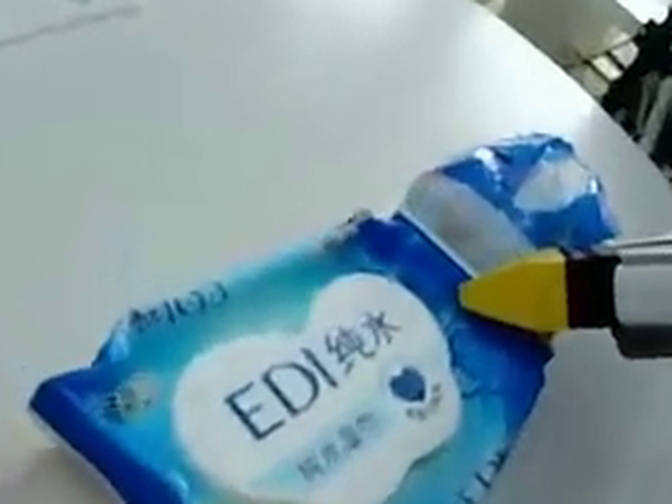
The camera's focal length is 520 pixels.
Q: What distance is the spot at pixel (591, 53) from the camera at? Use millimetres. No need to be exact.
A: 1951
Q: Please compute the straight-line distance between the spot at pixel (290, 184) and the spot at pixel (243, 58). Use millimetres. No need to be exact.
A: 114
Q: Between the spot at pixel (6, 500) and the spot at pixel (3, 319), how far is it? Use millimetres. No need to be exact.
A: 70
Q: Does the camera see the spot at pixel (290, 184) from a shorter distance than the spot at pixel (342, 386)?
A: no
Q: Distance of the spot at pixel (196, 75) relative to the spot at pixel (591, 53)? Use millimetres. No need to be exact.
A: 2185
Q: Tell me: the spot at pixel (3, 319) or the spot at pixel (243, 58), which is nearer the camera?
A: spot at pixel (3, 319)
Q: Camera distance of the spot at pixel (196, 75)? Use millimetres. No need to be exact.
A: 297
Q: Looking at this photo, what's the depth of the spot at pixel (6, 500)? Use millimetres. No need to be exact.
A: 133
